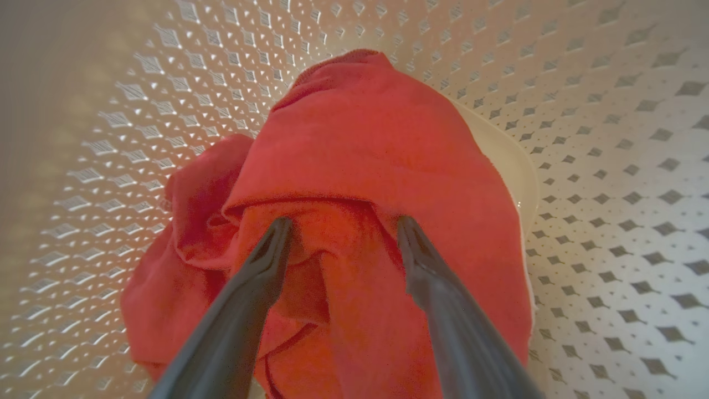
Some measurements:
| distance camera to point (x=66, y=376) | 0.12 metres. |
